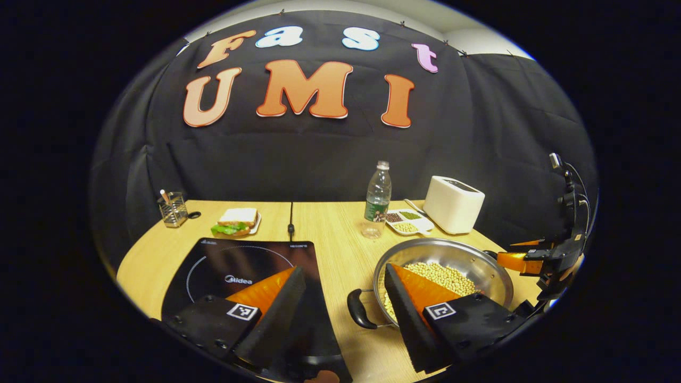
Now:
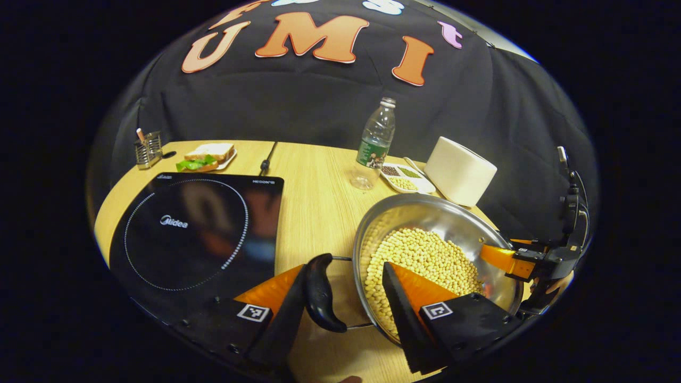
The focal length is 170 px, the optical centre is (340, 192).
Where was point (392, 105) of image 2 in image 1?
[387, 167]
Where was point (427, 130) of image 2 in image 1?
[420, 170]
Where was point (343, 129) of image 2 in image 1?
[347, 183]
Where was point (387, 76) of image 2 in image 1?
[377, 124]
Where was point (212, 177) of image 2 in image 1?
[254, 244]
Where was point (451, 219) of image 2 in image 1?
[447, 251]
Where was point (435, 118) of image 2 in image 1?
[426, 155]
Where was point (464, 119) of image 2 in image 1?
[453, 148]
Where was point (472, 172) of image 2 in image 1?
[464, 204]
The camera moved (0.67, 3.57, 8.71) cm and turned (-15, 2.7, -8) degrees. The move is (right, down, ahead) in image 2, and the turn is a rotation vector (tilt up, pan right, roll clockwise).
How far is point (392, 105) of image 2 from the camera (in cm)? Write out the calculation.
In image 1: (387, 167)
Lens distortion: too large to triangulate
Depth by eye ≈ 25.4 cm
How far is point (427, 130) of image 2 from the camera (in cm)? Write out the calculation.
In image 1: (420, 170)
Lens distortion: too large to triangulate
Depth by eye ≈ 61.5 cm
